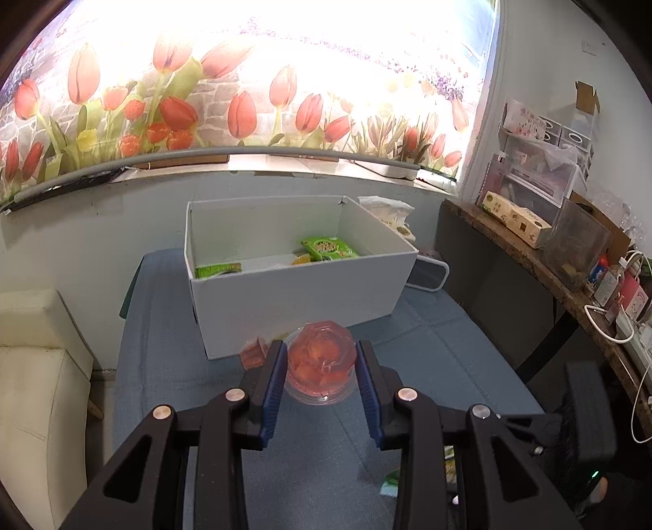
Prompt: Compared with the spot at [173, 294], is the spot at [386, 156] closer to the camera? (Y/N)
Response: N

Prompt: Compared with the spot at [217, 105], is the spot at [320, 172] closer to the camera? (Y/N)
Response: N

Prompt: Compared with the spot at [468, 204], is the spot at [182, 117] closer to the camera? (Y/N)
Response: Y

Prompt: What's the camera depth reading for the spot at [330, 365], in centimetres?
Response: Around 11.0cm

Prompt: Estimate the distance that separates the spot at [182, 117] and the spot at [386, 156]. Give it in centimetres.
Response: Around 51.8cm

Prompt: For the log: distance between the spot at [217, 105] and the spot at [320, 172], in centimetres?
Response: Around 29.6cm

